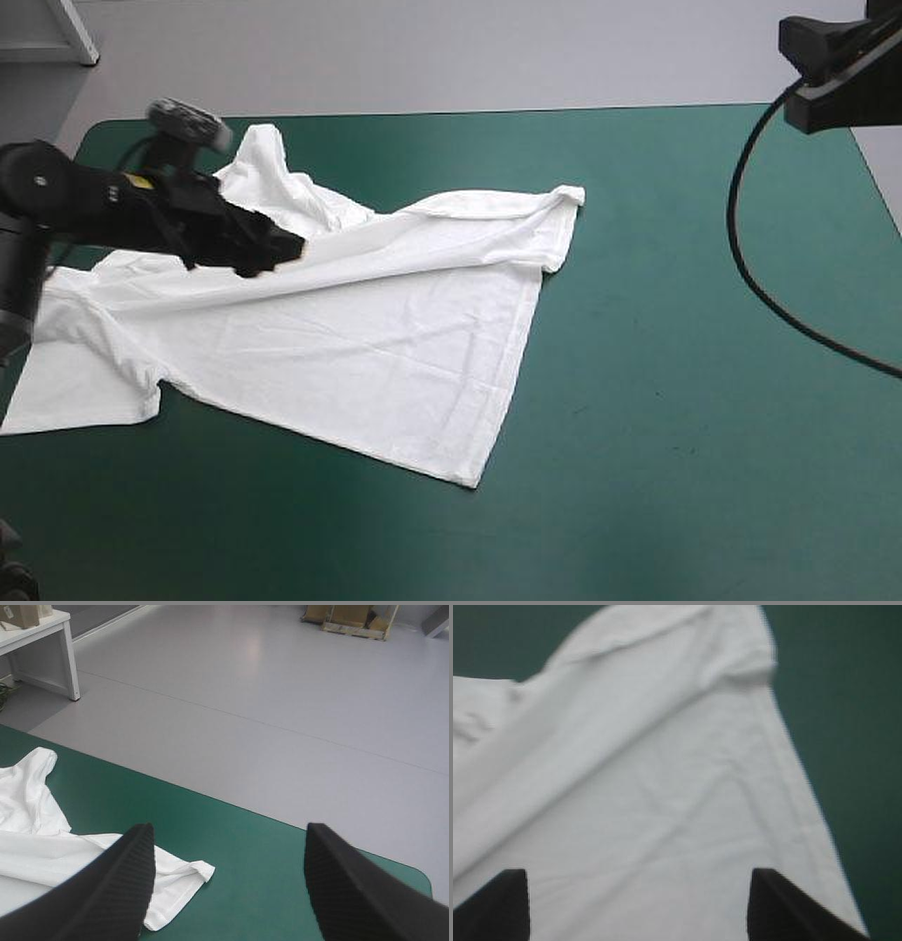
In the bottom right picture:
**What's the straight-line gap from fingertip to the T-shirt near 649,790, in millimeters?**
roughly 280 mm

